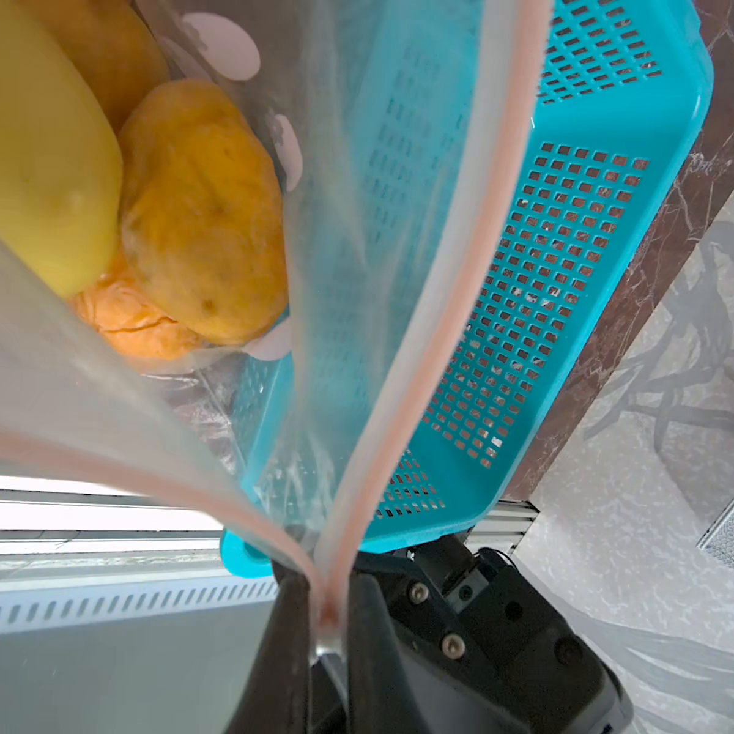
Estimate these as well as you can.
> Give me the width of the yellow potato at pixel (200, 192), please. Use m. Round it. Answer in JSON.
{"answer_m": 0.06}
> i need the depth for the yellow potato at pixel (200, 192)
Use m. Round it. Answer in JSON.
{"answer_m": 0.14}
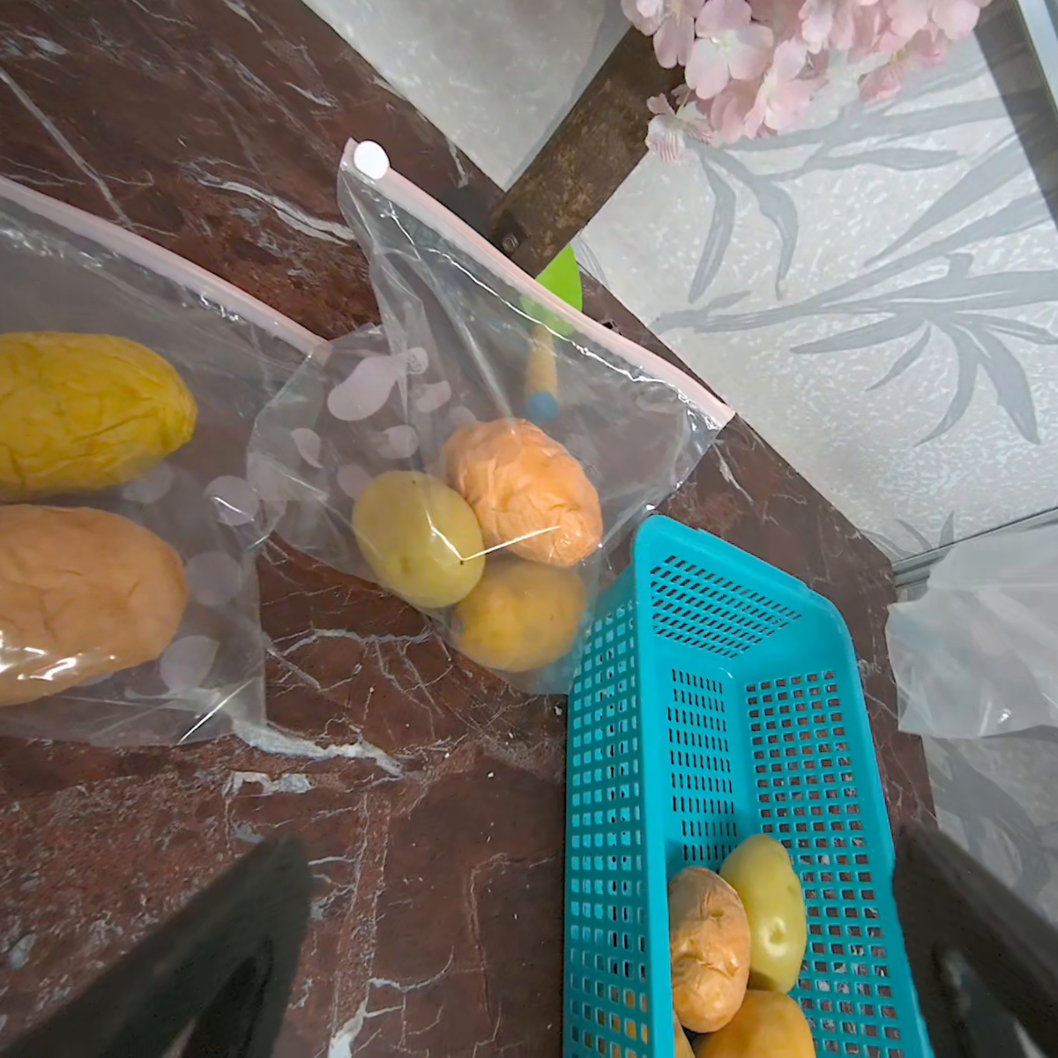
> i need the depth for the teal basket at pixel (719, 721)
Use m. Round it. Answer in JSON.
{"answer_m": 0.51}
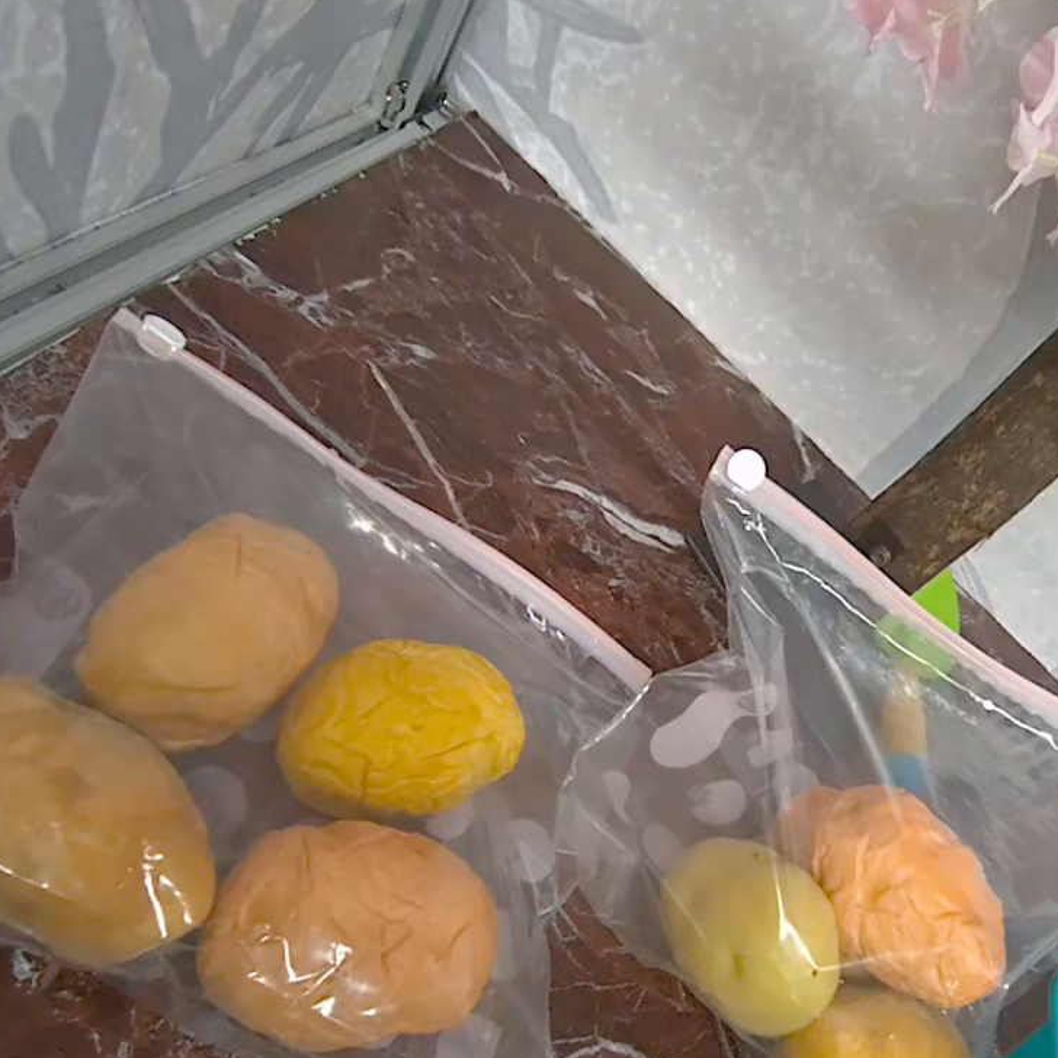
> i need the depth for the bag at pixel (858, 830)
Use m. Round it. Answer in JSON.
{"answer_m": 0.37}
